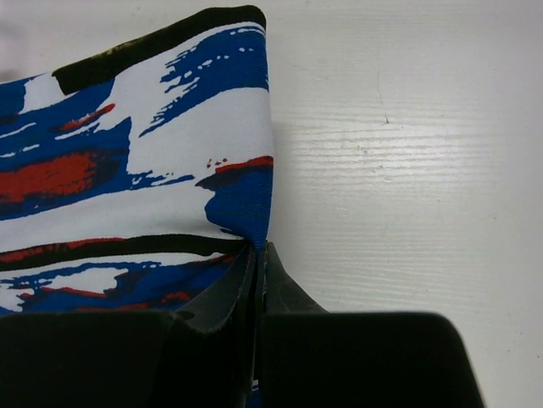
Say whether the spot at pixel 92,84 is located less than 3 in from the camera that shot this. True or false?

false

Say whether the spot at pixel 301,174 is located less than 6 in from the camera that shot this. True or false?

false

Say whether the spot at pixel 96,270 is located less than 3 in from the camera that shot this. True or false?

false

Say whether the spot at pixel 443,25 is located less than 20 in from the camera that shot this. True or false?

true

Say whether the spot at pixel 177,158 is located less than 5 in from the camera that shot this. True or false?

false

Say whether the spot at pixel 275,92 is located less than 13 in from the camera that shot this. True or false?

true

